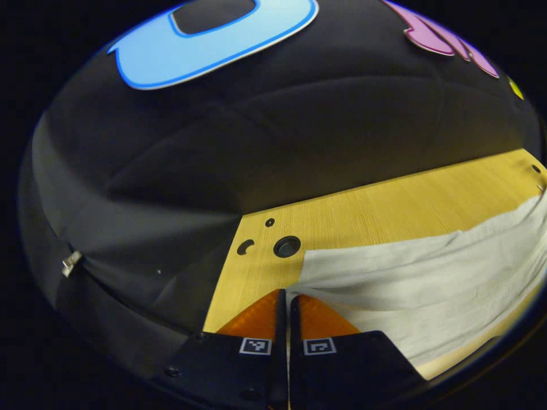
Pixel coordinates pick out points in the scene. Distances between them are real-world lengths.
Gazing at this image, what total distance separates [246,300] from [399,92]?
46.4cm

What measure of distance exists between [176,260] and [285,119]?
20.43 inches

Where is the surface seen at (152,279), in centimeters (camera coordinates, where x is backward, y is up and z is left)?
(-44.3, -26.1, 39.1)

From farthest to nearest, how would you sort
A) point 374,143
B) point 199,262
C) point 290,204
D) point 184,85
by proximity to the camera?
1. point 199,262
2. point 290,204
3. point 374,143
4. point 184,85

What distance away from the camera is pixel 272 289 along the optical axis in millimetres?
275

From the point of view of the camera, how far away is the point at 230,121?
243mm

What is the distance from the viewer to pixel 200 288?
0.51 metres

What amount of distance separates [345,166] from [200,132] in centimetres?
27.4

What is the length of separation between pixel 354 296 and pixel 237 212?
0.36 meters

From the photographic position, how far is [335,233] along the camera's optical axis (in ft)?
1.04

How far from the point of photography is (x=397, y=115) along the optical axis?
21.4 cm

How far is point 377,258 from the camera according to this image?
0.23m

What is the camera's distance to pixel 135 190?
1.145 ft

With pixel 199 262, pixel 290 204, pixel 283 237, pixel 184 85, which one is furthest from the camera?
pixel 199 262

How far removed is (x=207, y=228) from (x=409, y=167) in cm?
54.2

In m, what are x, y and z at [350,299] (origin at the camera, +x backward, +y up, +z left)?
(-0.195, -0.143, -0.099)

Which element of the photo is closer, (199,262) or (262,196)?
(262,196)

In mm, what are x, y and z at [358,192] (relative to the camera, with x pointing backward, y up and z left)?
(-380, 32, -190)

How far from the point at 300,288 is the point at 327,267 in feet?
0.19

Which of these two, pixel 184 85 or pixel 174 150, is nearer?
pixel 184 85

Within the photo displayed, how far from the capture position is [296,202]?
17.55 inches

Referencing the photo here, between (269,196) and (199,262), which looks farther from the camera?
(199,262)

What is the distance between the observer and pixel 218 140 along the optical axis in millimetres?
273
